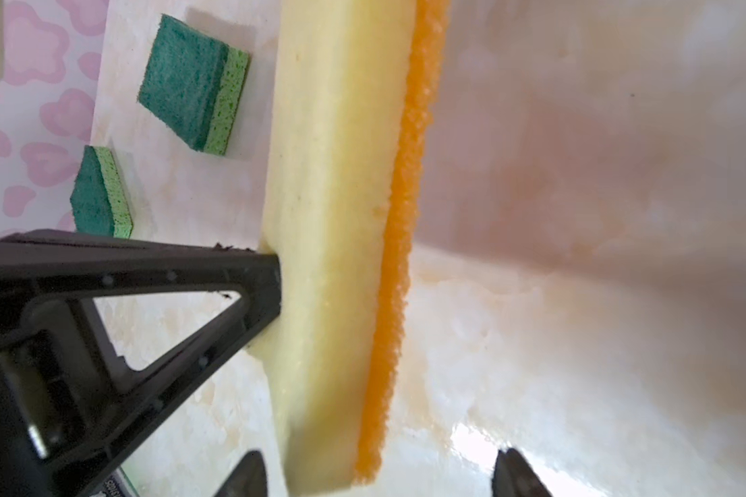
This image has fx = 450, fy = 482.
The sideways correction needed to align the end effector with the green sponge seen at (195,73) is 12.2 centimeters to the left.
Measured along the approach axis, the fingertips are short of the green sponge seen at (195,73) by 25.9 centimeters.
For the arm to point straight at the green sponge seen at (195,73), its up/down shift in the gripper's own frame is 3.0 centimeters up.
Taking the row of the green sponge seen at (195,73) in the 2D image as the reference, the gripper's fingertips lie below it.
